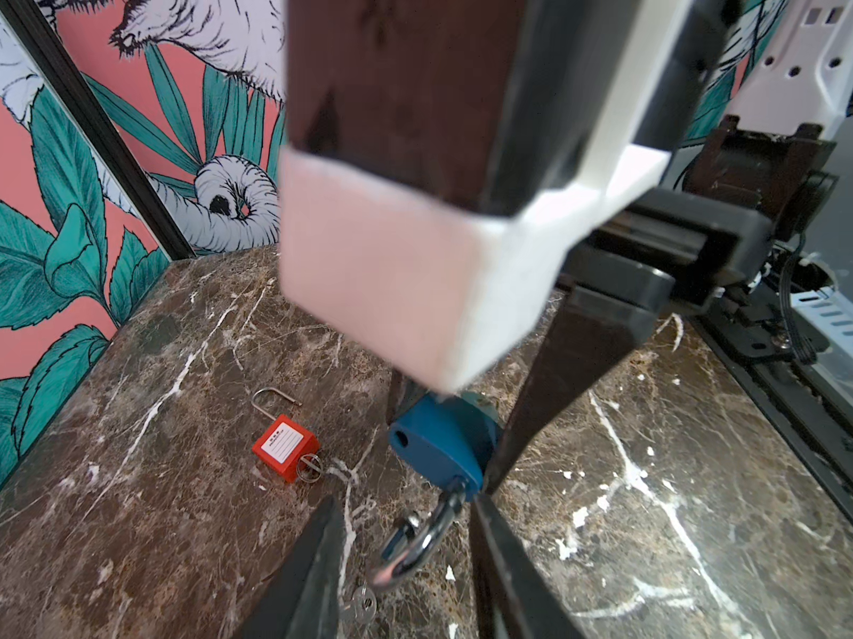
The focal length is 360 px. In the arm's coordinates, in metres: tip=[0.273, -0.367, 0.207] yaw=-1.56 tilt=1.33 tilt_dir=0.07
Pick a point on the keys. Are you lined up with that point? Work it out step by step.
Keys: pixel (361, 603)
Spot straight below the gripper: (399, 515)
Error right in the picture ≈ -0.071 m
Error up in the picture ≈ 0.024 m, after correcting for the viewing angle (in raw pixels, the point is below the landing spot)
Picture right, in the arm's axes = (cos(yaw), sin(yaw)) = (cos(-1.56), sin(-1.56)) = (0.011, -1.000)
Picture up, in the arm's axes = (-sin(yaw), cos(yaw)) = (1.000, 0.011)
Move = error right * picture right + error up * picture up = -0.071 * (0.011, -1.000) + 0.024 * (1.000, 0.011) = (0.023, 0.071) m
New position = tip + move = (0.273, -0.367) + (0.023, 0.071) = (0.296, -0.296) m
Distance to move = sqrt(0.023^2 + 0.071^2) = 0.075 m
Lined up (within 0.02 m)? 0.075 >= 0.02, so no
